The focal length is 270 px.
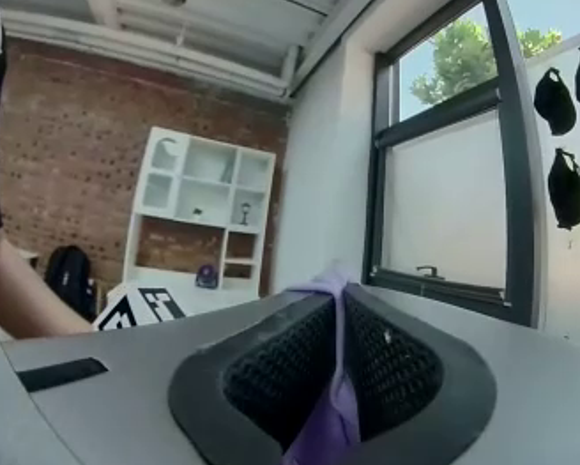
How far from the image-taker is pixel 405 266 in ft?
4.313

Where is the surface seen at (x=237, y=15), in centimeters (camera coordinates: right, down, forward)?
(-50.2, -167.5, 168.7)

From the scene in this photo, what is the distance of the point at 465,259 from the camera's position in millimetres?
962

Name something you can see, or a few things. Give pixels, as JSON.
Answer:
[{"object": "cloth", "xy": [326, 414]}]

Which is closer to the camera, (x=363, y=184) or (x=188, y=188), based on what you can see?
(x=363, y=184)

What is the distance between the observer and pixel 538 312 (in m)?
0.655

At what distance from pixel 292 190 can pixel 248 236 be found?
54.4cm

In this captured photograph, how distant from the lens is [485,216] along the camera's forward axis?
87.5 cm

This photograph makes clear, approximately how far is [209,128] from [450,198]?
6.844ft

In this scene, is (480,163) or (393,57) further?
(393,57)

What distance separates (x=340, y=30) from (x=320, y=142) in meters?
0.834

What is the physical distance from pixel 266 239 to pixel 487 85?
2102 mm

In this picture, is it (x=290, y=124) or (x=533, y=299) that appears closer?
(x=533, y=299)

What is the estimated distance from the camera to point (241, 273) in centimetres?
234.9

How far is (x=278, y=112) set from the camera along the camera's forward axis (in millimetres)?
2505

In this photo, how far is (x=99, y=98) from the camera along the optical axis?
1.988 metres

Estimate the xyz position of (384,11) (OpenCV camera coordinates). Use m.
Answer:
(0.509, -1.254, 1.117)

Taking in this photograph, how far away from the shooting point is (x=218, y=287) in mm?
2178
